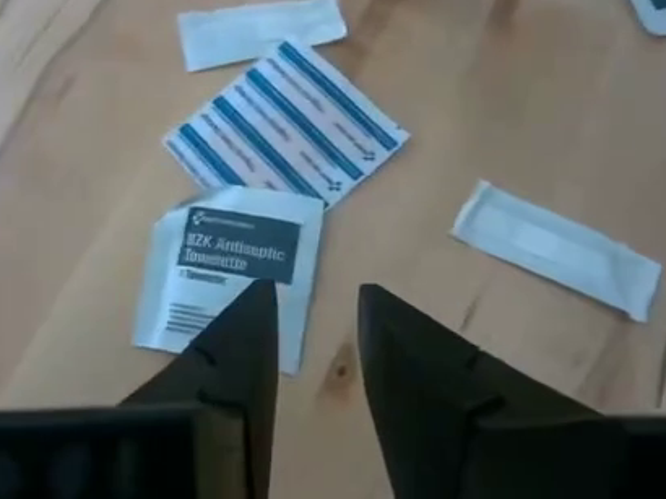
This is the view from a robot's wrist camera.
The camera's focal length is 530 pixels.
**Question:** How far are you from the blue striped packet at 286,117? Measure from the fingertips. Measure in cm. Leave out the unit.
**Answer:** 9

